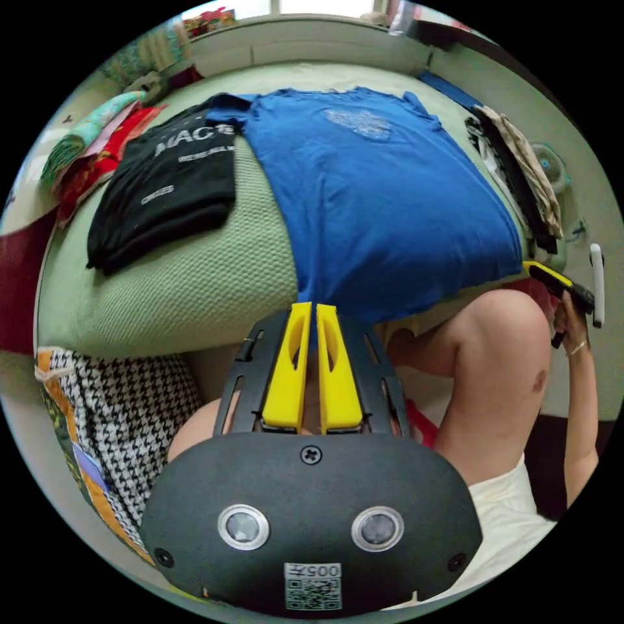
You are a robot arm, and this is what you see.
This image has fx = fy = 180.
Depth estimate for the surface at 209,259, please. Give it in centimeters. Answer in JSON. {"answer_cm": 22.5}
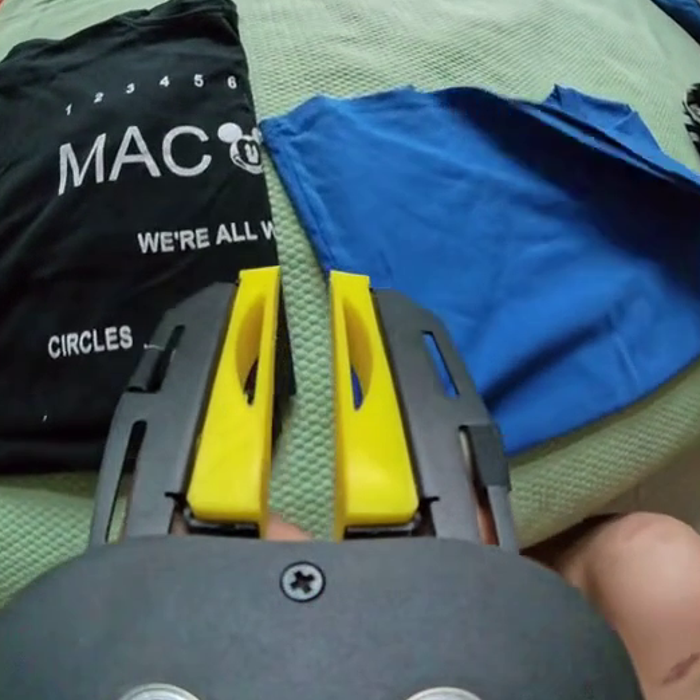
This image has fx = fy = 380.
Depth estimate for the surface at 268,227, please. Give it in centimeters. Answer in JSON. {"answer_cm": 26.6}
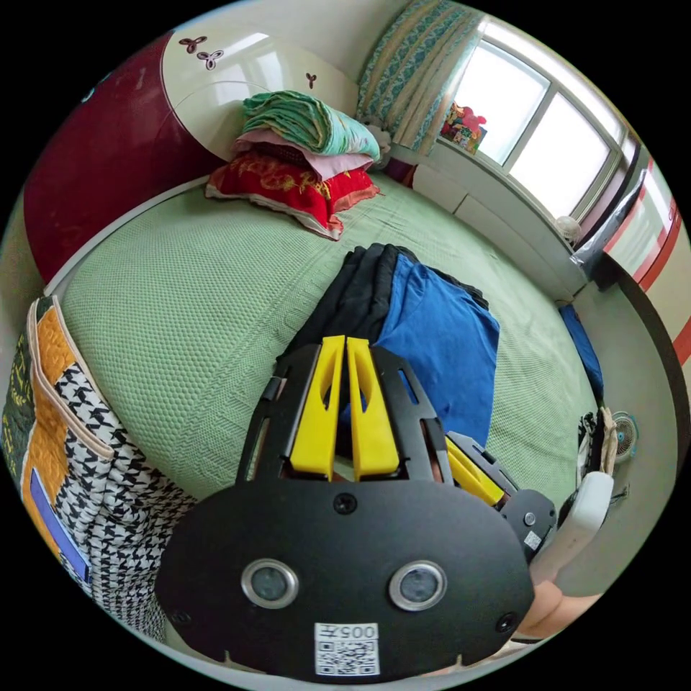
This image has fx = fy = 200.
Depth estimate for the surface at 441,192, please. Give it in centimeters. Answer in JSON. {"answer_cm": 116.8}
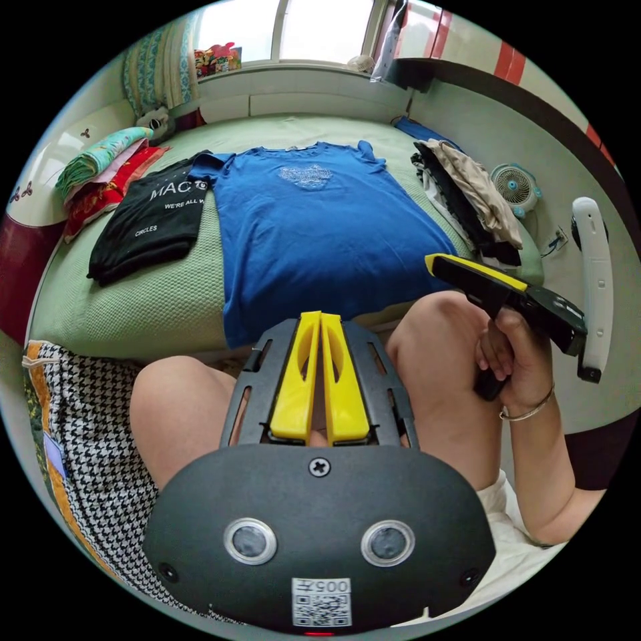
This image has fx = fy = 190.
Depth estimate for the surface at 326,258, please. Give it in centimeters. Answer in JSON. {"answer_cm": 32.4}
